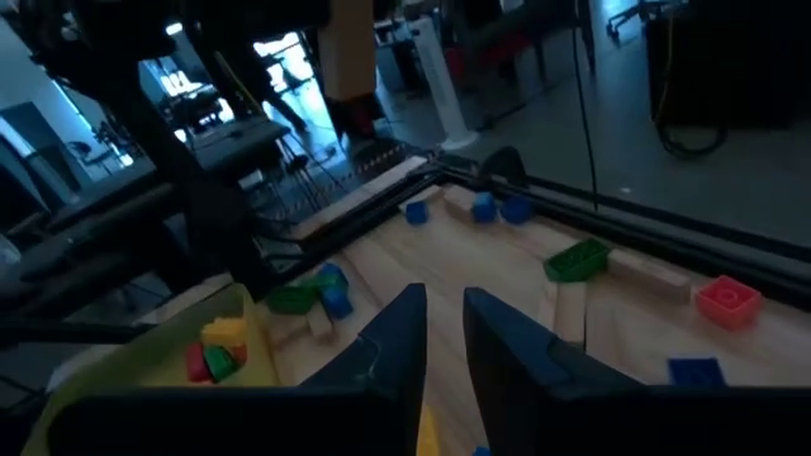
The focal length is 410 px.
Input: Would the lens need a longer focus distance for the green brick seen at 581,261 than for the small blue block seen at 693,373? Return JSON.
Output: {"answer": "yes"}
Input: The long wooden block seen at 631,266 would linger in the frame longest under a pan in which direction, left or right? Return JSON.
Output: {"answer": "right"}
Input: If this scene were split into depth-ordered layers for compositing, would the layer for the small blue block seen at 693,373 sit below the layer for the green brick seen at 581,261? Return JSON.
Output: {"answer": "no"}
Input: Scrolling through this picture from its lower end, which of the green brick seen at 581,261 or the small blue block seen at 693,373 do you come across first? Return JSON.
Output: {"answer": "the small blue block"}
